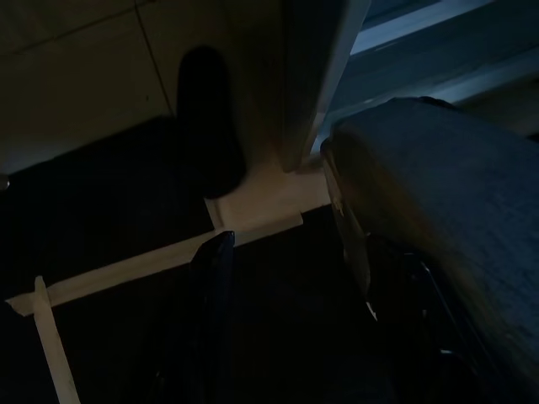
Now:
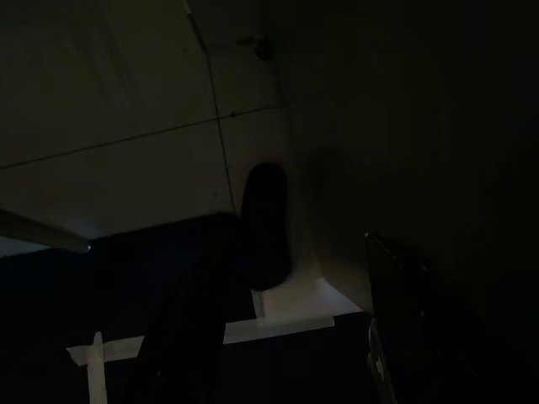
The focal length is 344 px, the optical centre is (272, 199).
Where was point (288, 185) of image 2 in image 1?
[229, 73]
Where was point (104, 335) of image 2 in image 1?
[45, 278]
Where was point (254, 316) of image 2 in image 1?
[212, 228]
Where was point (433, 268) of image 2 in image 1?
on the gripper
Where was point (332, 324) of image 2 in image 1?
[300, 222]
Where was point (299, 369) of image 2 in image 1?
[271, 276]
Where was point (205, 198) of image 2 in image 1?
[134, 104]
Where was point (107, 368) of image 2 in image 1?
[56, 312]
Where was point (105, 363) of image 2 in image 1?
[53, 307]
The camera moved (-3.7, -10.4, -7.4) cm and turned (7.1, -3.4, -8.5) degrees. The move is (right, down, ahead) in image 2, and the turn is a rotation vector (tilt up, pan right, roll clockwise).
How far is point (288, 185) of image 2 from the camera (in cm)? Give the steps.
Match in image 1: (229, 73)
Lens distortion: small
With the camera's turn undone = (229, 73) rotated by (-7.1, 3.4, 8.5) degrees = (266, 117)
Disparity in y = 117 − 185 = -68 px
Pixels from centre = 117 − 199 = -82 px
Depth = (focal length × move down − pixels from centre × move ahead) / disparity = (344 × (-10.4) − (-82) × (-7.4)) / (-68) = (-3577.6 − 606.8) / (-68) = -4184.4 / (-68) = 61.5 cm
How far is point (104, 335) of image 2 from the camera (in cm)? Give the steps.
Match in image 1: (45, 278)
Lens distortion: small
With the camera's turn undone = (45, 278) rotated by (-7.1, 3.4, 8.5) degrees = (55, 287)
Disparity in x = 55 − 104 = -49 px
Pixels from centre = 55 − 272 = -217 px
Depth = (focal length × move right − pixels from centre × move ahead) / disparity = (344 × (-3.7) − (-217) × (-7.4)) / (-49) = (-1272.8 − 1605.8) / (-49) = -2878.6 / (-49) = 58.7 cm
